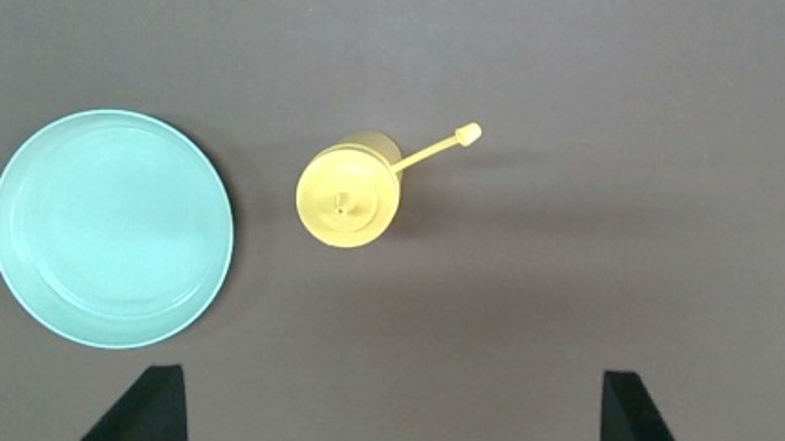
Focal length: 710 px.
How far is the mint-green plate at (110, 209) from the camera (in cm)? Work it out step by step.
True size: about 19.7 cm
Opposite edges: (112, 110), (112, 346)
Apparent size = 346 - 110 = 236 px
Depth = focal length * true size / apparent size = 710 * 19.7 / 236 = 59.3 cm
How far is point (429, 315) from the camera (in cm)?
60.8
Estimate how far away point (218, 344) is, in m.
0.610
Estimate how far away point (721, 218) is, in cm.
60.2
